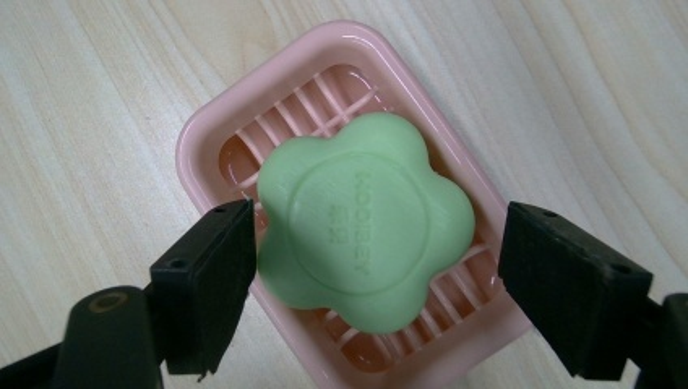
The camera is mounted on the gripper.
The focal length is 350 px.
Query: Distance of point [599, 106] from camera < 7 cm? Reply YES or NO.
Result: NO.
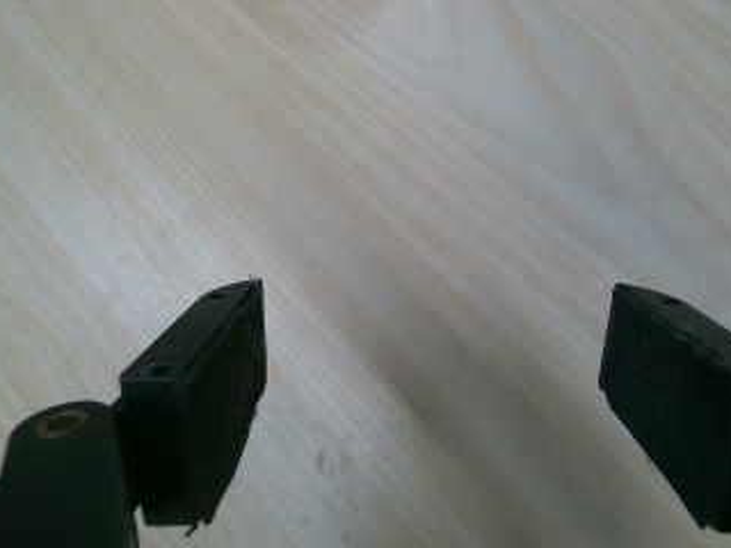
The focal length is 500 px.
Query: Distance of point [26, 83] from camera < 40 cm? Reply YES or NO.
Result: YES.
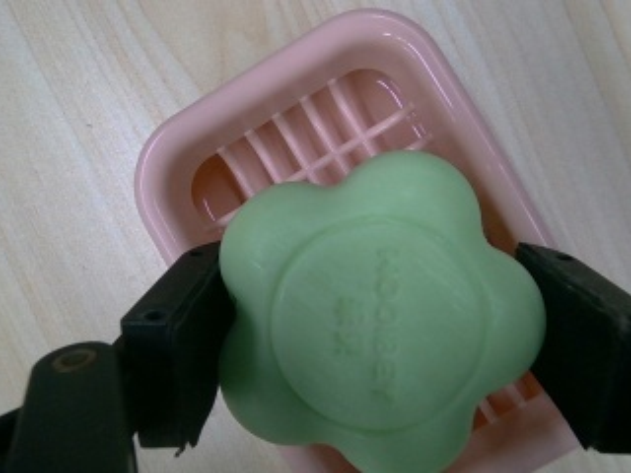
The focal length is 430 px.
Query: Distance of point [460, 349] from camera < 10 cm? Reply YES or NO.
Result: YES.
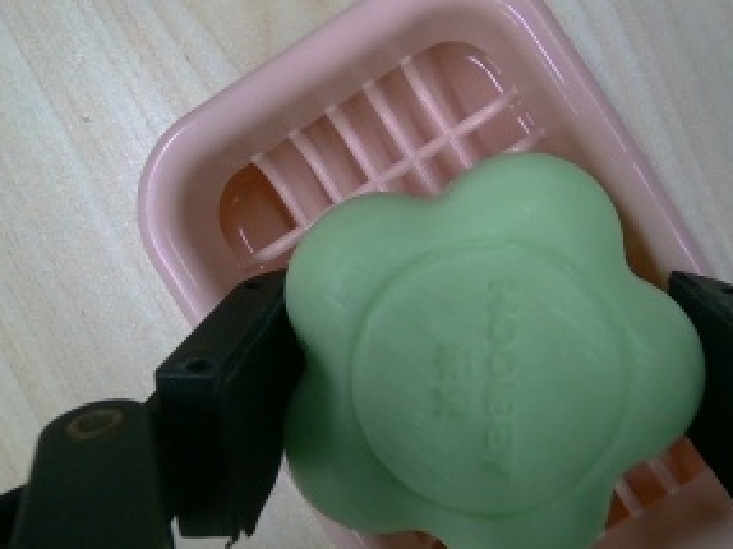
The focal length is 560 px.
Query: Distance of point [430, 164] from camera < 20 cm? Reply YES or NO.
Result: YES.
